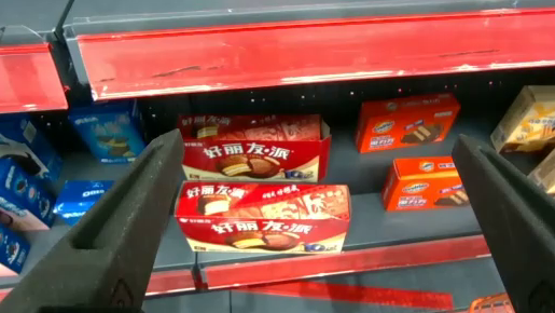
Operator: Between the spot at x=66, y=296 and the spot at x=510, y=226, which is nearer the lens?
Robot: the spot at x=66, y=296
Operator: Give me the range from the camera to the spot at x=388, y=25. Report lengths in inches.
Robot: 9.5 inches
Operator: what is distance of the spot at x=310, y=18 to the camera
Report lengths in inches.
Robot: 9.3 inches
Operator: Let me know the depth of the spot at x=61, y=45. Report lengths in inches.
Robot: 9.1 inches
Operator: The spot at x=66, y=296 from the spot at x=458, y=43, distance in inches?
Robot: 10.9 inches
